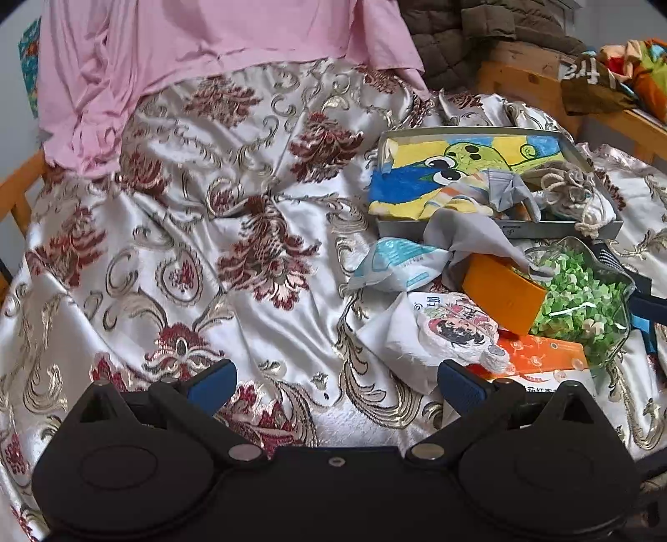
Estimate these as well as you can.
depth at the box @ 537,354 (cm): 20.6
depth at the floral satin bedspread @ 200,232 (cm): 39.7
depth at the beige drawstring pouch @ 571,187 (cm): 28.2
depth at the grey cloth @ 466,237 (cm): 24.9
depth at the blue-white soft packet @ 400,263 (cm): 28.0
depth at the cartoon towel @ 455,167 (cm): 45.3
